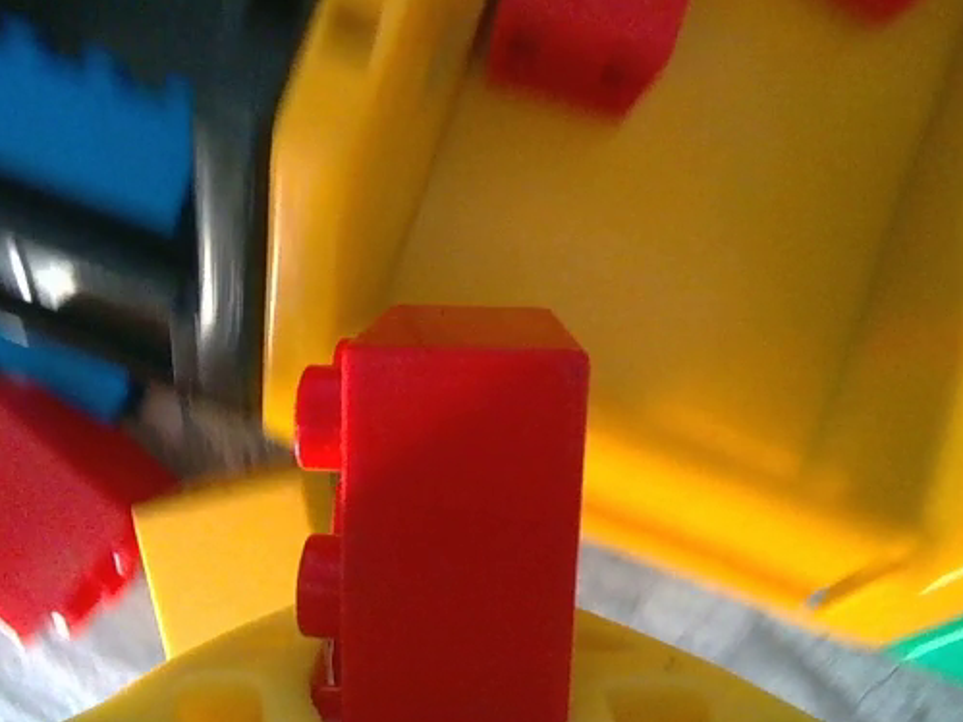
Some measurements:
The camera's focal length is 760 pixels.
If the robot shifts sideways to the camera's left, does it go toward or away from the orange-yellow bin near (680, 286)?
Answer:
away from
To centre the orange-yellow bin near (680, 286) by trimming the frame, which side should I trim, left or right?
Answer:
left
